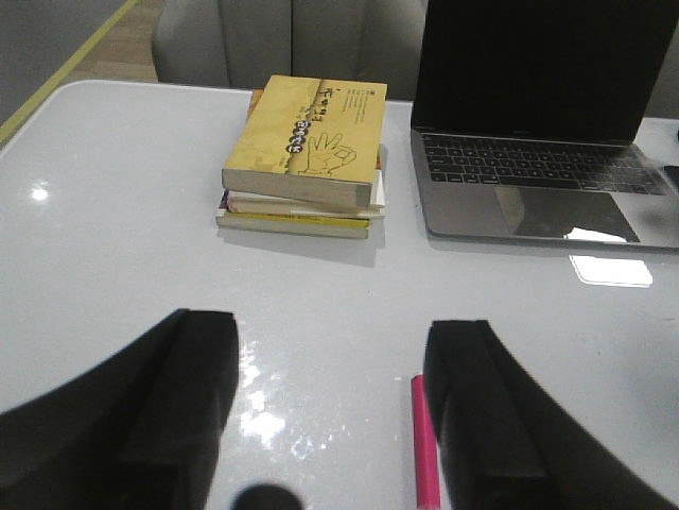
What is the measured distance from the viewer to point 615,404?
403mm

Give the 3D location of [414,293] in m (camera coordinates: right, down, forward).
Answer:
(0.067, 0.057, 0.475)

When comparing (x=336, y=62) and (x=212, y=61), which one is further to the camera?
(x=336, y=62)

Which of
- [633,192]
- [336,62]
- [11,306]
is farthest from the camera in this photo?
[336,62]

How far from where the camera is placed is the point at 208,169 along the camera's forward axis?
59.8 centimetres

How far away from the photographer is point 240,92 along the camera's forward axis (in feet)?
2.43

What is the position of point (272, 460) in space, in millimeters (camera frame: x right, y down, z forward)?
(-46, 154, 352)

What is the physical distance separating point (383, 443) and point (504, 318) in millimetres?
165

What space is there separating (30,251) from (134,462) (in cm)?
47.9

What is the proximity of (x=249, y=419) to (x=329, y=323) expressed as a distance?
4.13 inches

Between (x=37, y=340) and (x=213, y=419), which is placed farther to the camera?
(x=37, y=340)

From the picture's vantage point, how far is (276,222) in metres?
0.51

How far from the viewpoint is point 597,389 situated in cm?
41.2

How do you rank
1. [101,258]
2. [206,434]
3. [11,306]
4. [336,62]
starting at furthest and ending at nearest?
[336,62] > [101,258] > [11,306] > [206,434]

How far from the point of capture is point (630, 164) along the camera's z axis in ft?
2.16

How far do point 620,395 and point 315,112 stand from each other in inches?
15.69

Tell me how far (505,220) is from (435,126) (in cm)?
19.0

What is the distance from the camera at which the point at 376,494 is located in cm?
34.0

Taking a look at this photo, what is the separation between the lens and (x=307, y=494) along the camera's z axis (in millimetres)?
337

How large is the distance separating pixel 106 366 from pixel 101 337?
36.7 cm

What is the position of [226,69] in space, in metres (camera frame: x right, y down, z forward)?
(-0.209, -0.296, 0.957)

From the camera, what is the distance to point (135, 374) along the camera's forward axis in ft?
0.28

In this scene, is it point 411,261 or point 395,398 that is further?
point 411,261
